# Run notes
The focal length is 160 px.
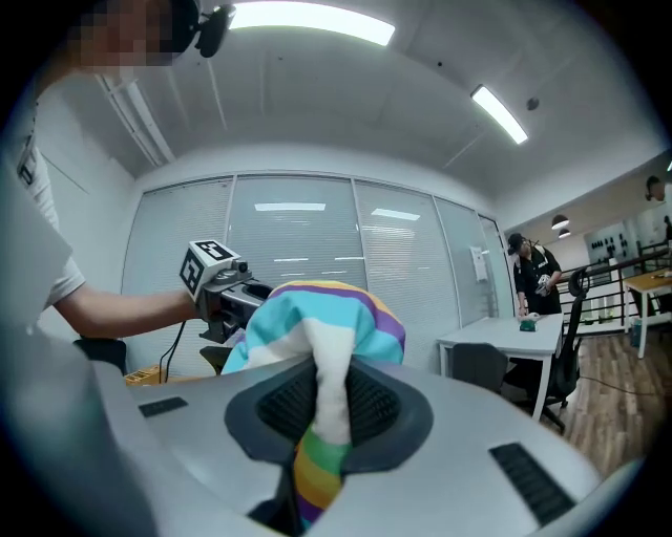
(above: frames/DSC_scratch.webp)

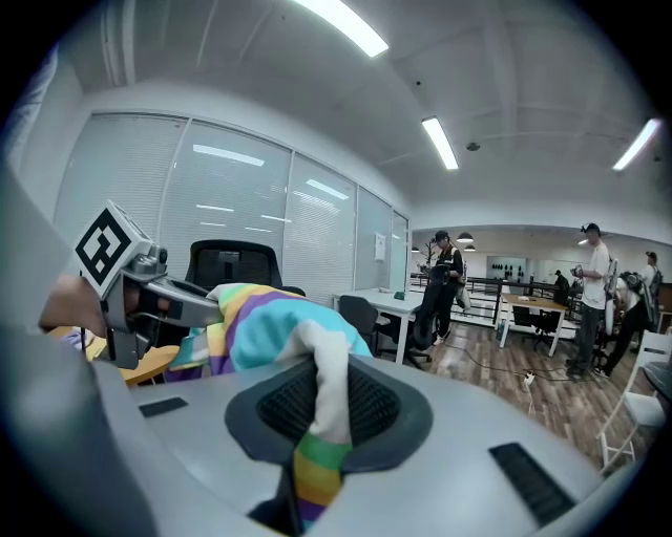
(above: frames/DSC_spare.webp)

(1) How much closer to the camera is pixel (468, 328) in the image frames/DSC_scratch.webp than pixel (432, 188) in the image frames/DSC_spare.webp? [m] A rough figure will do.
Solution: 1.9 m.
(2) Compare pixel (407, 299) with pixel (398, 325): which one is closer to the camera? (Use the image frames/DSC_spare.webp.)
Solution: Pixel (398, 325).
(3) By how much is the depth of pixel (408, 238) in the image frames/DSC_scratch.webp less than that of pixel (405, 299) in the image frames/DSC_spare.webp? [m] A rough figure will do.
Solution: 0.3 m.
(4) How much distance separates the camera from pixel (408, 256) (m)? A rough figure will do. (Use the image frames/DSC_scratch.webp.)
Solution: About 1.4 m.
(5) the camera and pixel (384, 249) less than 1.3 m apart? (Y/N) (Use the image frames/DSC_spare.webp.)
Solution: N.
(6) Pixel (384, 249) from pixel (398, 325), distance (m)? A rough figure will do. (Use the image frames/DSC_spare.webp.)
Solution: About 1.7 m.
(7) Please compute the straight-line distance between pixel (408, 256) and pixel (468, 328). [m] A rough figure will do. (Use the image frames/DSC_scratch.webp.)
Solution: About 1.1 m.
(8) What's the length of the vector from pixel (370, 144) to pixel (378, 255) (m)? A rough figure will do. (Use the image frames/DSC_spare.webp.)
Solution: About 2.0 m.
